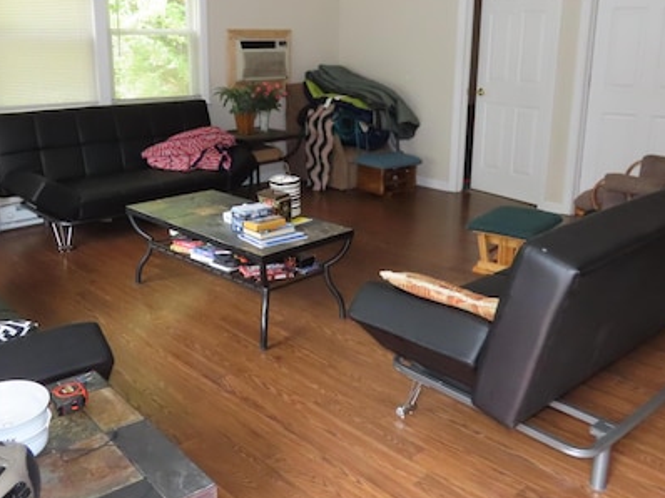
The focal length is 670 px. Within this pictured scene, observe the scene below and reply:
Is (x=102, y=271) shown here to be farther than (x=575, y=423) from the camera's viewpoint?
Yes

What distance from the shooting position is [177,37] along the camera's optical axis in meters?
5.36

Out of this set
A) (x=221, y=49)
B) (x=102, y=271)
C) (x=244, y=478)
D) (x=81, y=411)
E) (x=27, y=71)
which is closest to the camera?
(x=81, y=411)

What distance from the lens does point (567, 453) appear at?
2.12 meters

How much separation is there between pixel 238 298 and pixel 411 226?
5.96 ft

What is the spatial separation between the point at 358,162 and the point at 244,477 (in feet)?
13.2

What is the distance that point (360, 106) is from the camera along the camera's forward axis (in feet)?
19.4

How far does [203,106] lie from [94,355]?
383 cm

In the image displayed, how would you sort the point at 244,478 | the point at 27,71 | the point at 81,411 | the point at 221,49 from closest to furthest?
the point at 81,411 → the point at 244,478 → the point at 27,71 → the point at 221,49

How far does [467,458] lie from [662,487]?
581 millimetres

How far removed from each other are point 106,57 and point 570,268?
167 inches

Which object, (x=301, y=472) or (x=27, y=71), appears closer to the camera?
(x=301, y=472)

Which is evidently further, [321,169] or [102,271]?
[321,169]

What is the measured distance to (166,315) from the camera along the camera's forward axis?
3336mm

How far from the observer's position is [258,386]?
2706 mm

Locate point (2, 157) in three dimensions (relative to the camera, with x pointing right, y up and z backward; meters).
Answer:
(-2.21, 0.61, -4.33)

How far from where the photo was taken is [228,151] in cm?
501

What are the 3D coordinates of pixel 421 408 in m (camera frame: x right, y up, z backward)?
(0.33, -0.59, -2.59)

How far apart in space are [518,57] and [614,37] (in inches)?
31.2

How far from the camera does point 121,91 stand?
5.13 meters

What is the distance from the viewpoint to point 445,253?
438 cm

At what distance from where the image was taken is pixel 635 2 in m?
4.69

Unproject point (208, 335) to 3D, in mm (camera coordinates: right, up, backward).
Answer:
(-583, -398, -3135)
